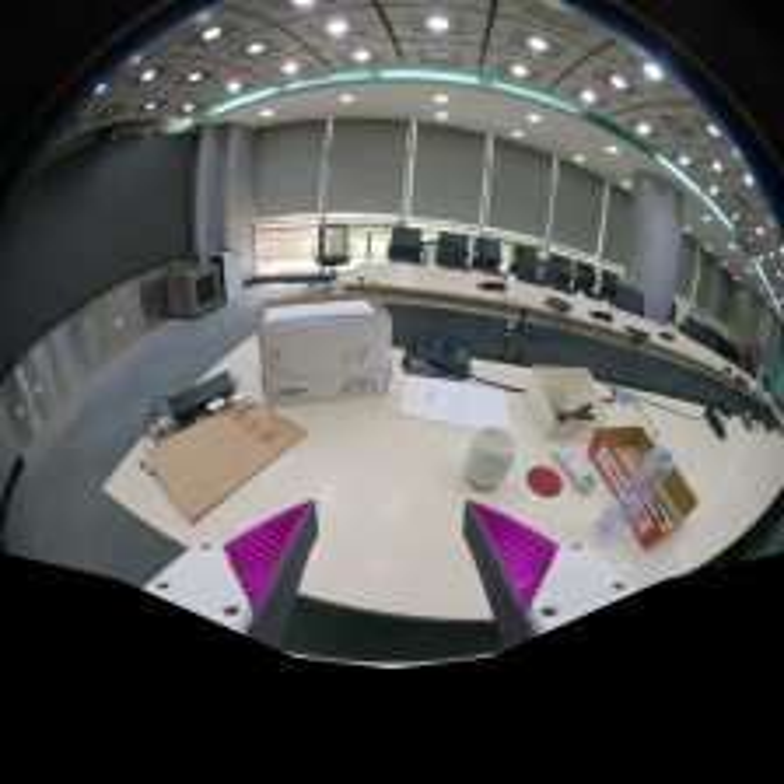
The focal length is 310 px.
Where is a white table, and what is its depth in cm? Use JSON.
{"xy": [369, 474], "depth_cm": 58.9}
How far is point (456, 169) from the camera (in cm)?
410.3
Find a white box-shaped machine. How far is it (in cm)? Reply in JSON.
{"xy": [323, 348], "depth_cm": 69.0}
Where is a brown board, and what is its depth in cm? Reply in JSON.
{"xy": [225, 456], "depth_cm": 57.4}
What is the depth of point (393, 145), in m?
3.835
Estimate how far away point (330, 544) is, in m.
0.449
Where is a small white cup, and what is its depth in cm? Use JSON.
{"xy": [491, 460], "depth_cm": 52.5}
